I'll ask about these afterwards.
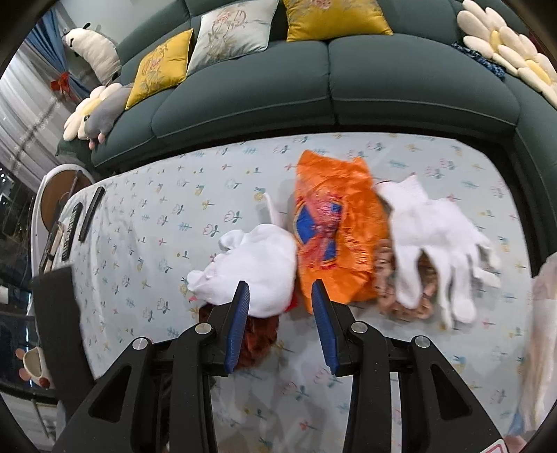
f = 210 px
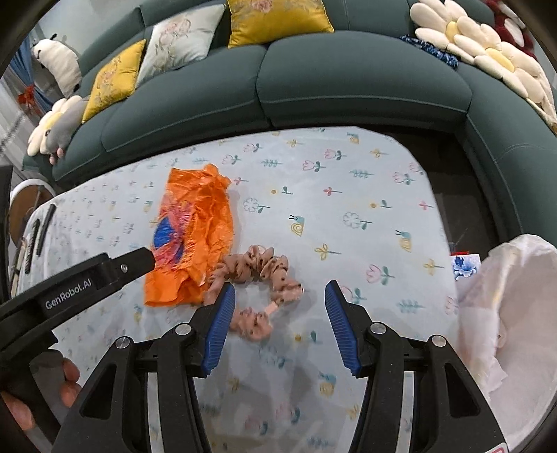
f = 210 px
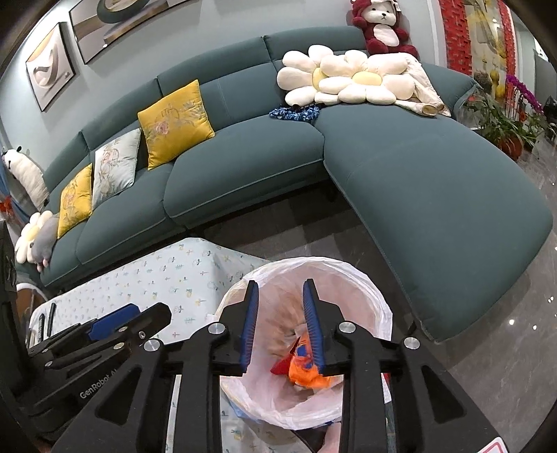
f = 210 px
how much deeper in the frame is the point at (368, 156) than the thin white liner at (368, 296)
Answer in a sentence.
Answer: Compared with the thin white liner at (368, 296), the point at (368, 156) is farther from the lens by 31.1 centimetres.
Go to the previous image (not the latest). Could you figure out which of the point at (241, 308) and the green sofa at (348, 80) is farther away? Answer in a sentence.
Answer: Measured from the camera, the farther of the point at (241, 308) and the green sofa at (348, 80) is the green sofa at (348, 80).
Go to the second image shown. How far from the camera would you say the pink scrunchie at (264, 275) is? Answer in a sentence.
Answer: The depth at the pink scrunchie at (264, 275) is 16.6 centimetres.
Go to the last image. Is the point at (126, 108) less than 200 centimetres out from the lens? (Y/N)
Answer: Y.
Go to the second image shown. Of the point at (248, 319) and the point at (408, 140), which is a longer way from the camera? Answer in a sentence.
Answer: Between the point at (248, 319) and the point at (408, 140), the one lying at greater depth is the point at (408, 140).
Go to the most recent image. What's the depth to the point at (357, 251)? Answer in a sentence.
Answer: The distance from the camera to the point at (357, 251) is 85.0 centimetres.
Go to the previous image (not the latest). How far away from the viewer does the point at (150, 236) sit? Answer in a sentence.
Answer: The point at (150, 236) sits 21.9 centimetres from the camera.
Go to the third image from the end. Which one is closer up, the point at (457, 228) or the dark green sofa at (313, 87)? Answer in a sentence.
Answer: In the comparison between the point at (457, 228) and the dark green sofa at (313, 87), the closer to the camera is the point at (457, 228).
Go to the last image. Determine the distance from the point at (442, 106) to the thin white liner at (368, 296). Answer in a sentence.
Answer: The estimated distance from the thin white liner at (368, 296) to the point at (442, 106) is 102.0 centimetres.
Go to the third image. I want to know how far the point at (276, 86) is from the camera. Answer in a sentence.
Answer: The photo places the point at (276, 86) at a depth of 103.2 centimetres.
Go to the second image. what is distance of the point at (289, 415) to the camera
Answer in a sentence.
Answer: Along the camera's viewing axis, the point at (289, 415) is 12.3 centimetres out.
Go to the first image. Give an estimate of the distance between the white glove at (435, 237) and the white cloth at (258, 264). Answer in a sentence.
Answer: The straight-line distance between the white glove at (435, 237) and the white cloth at (258, 264) is 14.3 centimetres.
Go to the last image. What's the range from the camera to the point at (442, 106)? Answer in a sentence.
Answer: Measured from the camera, the point at (442, 106) is 66.3 centimetres away.
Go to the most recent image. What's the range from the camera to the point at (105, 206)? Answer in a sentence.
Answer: Judging by eye, the point at (105, 206) is 90.0 centimetres from the camera.
